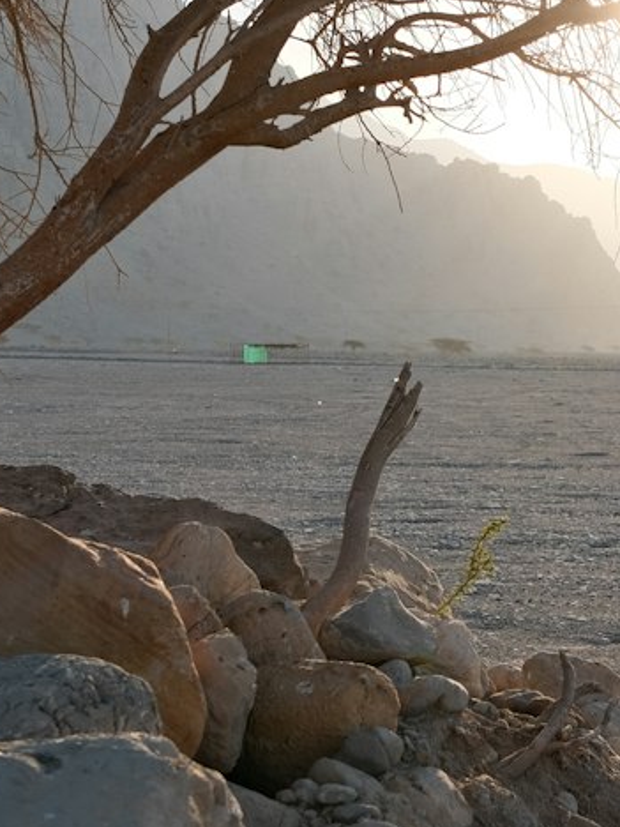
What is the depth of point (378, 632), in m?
4.262
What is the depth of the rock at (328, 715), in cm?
357.0
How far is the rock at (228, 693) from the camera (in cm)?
340.2
